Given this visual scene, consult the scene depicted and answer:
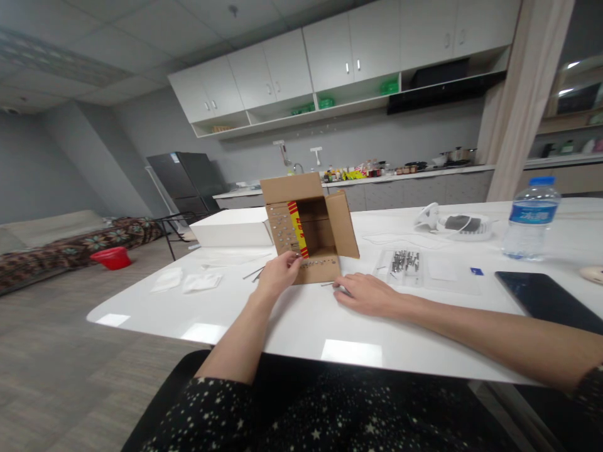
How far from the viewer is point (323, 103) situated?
2.17m

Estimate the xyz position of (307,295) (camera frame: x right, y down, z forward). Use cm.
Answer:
(1.3, 19.6, 41.6)

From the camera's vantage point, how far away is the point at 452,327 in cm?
23.6

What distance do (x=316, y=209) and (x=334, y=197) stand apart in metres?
0.19

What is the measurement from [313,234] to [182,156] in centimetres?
282.8

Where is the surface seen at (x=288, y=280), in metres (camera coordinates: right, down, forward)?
(-0.025, 0.144, 0.395)

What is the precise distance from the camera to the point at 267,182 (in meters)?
0.49

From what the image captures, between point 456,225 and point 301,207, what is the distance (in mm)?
463

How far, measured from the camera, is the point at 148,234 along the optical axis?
422.1 centimetres

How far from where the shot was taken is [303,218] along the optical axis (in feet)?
2.07

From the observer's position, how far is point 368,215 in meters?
0.89

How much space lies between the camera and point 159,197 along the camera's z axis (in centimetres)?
394.9

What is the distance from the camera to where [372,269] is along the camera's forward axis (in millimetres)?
464

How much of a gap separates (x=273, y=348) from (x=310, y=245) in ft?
1.18

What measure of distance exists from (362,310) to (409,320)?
72 millimetres

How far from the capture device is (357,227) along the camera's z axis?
789 mm

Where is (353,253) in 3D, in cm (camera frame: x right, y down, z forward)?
(11.4, 8.2, 42.3)
